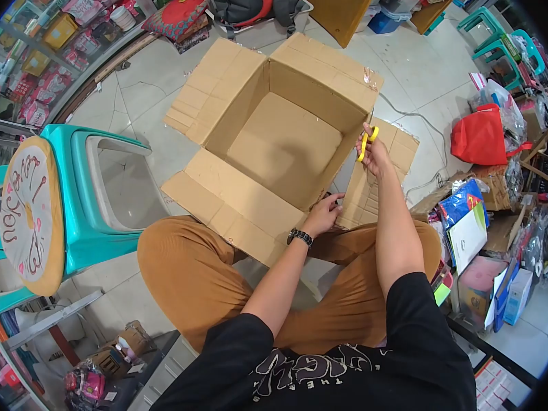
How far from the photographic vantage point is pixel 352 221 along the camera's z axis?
1.792 ft

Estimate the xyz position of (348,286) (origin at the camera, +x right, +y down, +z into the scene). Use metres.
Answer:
(0.161, 0.173, 0.407)

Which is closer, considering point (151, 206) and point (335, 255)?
point (335, 255)

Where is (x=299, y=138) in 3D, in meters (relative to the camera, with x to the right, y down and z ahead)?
(0.095, -0.244, 0.733)

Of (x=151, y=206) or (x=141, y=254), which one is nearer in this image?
(x=141, y=254)

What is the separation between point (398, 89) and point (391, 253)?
0.882 metres

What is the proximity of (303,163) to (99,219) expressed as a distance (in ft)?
2.135

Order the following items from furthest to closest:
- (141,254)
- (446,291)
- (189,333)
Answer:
(446,291), (189,333), (141,254)

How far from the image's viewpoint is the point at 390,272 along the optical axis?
0.285 metres

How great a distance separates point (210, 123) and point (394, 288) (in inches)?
21.94

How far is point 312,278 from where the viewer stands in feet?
2.479

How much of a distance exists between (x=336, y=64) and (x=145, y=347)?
1.377m

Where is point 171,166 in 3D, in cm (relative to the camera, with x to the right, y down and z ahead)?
(-39.8, -15.4, 74.6)

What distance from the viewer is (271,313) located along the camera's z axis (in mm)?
315

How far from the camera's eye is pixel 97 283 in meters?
0.772

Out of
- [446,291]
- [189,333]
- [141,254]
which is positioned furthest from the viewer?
[446,291]

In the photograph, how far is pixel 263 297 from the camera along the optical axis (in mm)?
325

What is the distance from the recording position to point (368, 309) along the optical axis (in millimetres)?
345

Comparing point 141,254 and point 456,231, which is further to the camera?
point 456,231

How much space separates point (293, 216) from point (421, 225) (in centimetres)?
31.0

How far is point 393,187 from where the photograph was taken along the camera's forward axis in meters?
0.388

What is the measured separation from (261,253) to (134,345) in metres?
0.827

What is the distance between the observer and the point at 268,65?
21.70 inches
